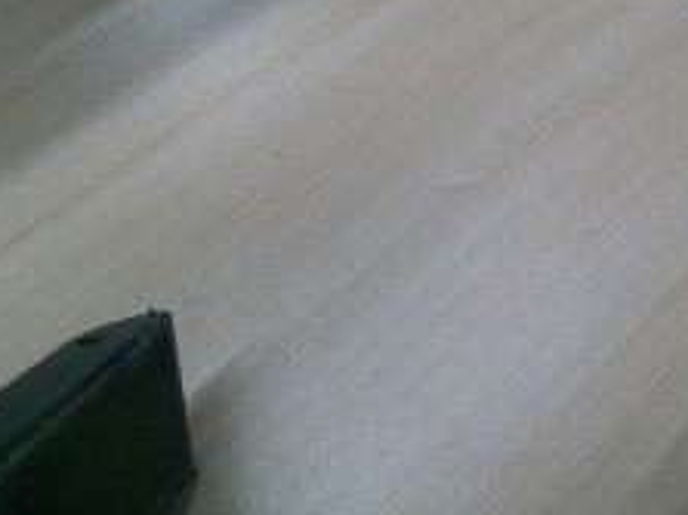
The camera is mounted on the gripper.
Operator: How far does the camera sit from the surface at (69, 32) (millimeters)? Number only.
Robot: 146
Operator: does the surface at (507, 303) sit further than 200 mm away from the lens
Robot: Nope.
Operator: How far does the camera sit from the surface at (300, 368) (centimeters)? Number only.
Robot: 10.5
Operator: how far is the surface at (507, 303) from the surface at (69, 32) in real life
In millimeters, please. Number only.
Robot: 104
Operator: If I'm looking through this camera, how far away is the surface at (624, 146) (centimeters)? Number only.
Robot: 11.8
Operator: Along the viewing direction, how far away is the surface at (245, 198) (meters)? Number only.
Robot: 0.122
